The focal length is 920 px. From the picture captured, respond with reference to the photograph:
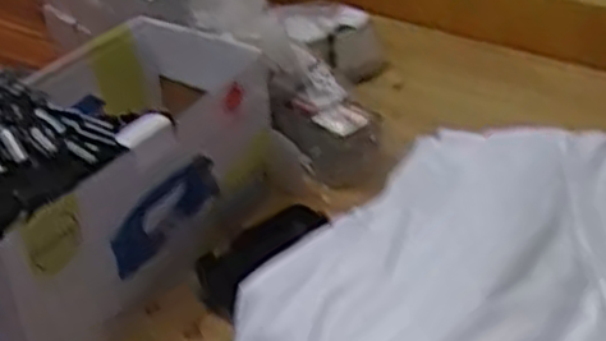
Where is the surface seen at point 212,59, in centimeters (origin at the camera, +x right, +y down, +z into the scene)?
(-7.4, -9.1, 75.4)

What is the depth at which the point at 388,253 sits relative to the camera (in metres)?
0.52

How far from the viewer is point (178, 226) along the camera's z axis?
66.8 centimetres

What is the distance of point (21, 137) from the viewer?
23.69 inches

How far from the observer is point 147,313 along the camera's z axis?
0.65m

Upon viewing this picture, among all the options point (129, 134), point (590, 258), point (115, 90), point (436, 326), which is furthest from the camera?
point (115, 90)

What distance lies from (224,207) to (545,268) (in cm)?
27.7

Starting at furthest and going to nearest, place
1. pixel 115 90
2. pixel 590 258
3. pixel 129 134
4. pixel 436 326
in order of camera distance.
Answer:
pixel 115 90, pixel 129 134, pixel 590 258, pixel 436 326

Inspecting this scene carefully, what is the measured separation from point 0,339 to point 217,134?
0.688 feet

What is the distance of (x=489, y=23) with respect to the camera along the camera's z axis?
1.01 metres

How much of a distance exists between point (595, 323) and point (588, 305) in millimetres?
11

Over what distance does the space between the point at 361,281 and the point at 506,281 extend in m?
0.08

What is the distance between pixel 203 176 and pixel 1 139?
140 mm

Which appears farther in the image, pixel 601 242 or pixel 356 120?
pixel 356 120

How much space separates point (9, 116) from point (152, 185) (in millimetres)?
109

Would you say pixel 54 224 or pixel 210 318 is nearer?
pixel 54 224

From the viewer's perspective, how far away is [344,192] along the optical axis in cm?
76.6

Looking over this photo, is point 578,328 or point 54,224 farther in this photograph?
point 54,224

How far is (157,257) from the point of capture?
653mm

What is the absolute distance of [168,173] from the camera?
0.64 meters

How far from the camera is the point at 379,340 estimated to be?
18.39 inches

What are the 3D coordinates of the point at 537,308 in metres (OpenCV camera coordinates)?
(0.127, 0.075, 0.501)

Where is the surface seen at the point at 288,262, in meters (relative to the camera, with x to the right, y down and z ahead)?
(-0.009, 0.055, 0.552)
